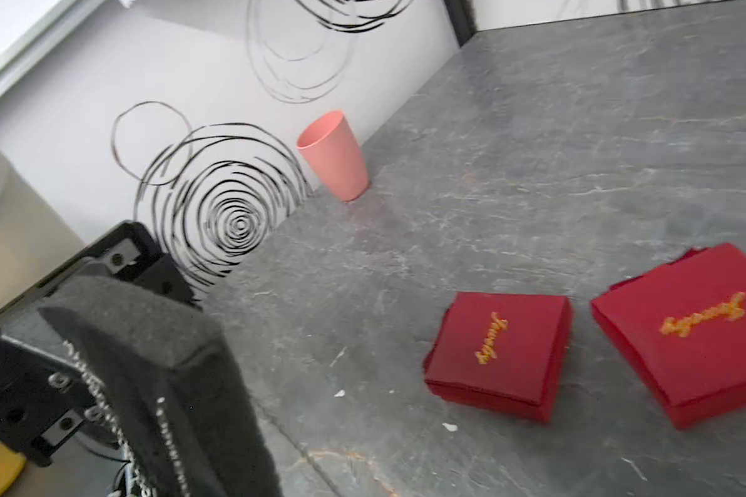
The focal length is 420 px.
A gripper closing on the pink cup needs an opening of about 6.9 cm.
Measured along its longest side, the pink cup is about 11.9 cm.
Along the camera's viewing axis, the pink cup is 56.1 cm out.
